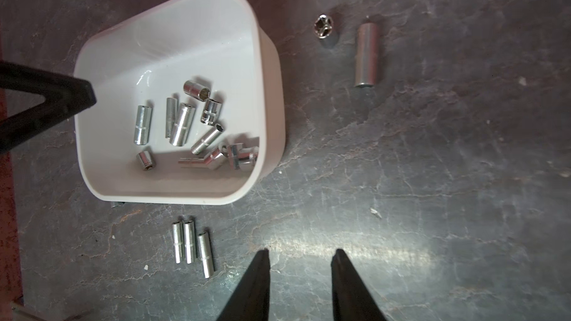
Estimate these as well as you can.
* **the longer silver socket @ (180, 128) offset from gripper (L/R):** 6 in left
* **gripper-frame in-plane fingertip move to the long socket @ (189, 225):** 5 in left and 5 in down
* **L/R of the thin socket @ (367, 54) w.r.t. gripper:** Right
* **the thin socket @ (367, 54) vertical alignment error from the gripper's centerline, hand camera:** 3 in up
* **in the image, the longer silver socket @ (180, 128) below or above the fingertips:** Above
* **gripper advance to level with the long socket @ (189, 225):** 5 in
